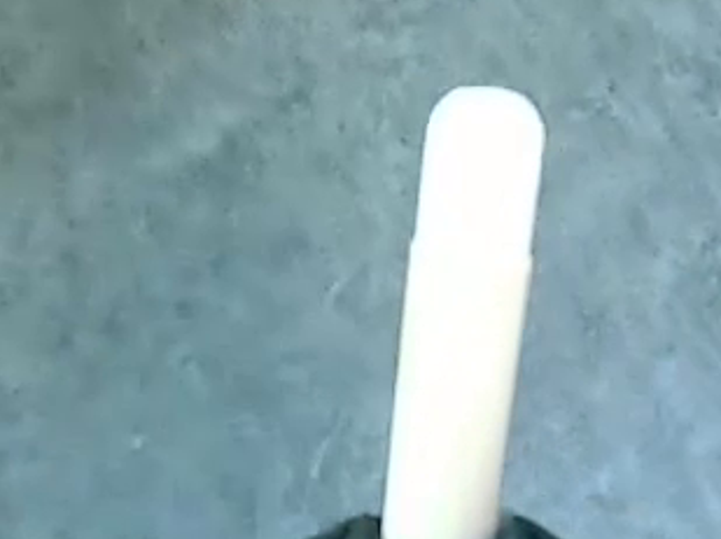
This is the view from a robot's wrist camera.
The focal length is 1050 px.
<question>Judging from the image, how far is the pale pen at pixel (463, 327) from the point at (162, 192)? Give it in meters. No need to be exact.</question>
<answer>0.18</answer>
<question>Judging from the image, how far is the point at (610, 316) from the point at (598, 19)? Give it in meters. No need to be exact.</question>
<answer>0.06</answer>
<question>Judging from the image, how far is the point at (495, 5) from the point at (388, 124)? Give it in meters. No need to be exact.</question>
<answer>0.04</answer>
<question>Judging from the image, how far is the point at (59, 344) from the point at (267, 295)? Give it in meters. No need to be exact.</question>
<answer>0.07</answer>
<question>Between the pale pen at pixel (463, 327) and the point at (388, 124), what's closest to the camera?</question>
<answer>pale pen at pixel (463, 327)</answer>
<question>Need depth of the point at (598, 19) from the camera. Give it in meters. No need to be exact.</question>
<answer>0.23</answer>
